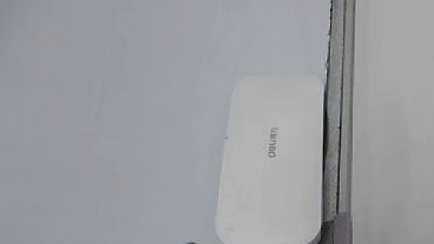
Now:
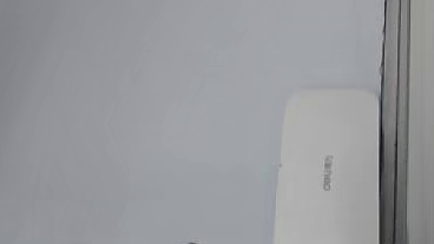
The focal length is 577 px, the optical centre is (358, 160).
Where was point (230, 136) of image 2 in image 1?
[178, 122]
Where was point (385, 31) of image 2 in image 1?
[330, 32]
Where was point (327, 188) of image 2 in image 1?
[272, 155]
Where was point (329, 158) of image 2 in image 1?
[274, 129]
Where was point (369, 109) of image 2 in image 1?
[314, 90]
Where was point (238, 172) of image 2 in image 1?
[185, 154]
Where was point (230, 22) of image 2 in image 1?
[183, 25]
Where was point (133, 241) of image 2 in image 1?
[72, 218]
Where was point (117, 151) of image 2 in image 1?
[61, 136]
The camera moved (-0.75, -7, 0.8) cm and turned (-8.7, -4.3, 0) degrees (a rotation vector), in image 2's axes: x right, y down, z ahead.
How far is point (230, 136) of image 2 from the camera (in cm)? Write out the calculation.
In image 1: (178, 122)
Lens distortion: small
Without the rotation = (178, 122) rotated by (8.7, 4.3, 0) degrees = (221, 34)
Parallax in y = 34 - 136 = -102 px
Pixels from centre = 34 - 160 = -126 px
Depth = (focal length * move down - pixels from centre * move ahead) / parallax = (577 * (-7) - (-126) * 0.8) / (-102) = (-4039 - (-100.8)) / (-102) = -3938.2 / (-102) = 38.6 cm
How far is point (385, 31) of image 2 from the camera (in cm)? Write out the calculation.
In image 1: (330, 32)
Lens distortion: small
Without the rotation = (330, 32) rotated by (8.7, 4.3, 0) degrees = (373, -64)
Parallax in y = -64 - 31 = -95 px
Pixels from centre = -64 - 160 = -224 px
Depth = (focal length * move down - pixels from centre * move ahead) / parallax = (577 * (-7) - (-224) * 0.8) / (-95) = (-4039 - (-179.2)) / (-95) = -3859.8 / (-95) = 40.6 cm
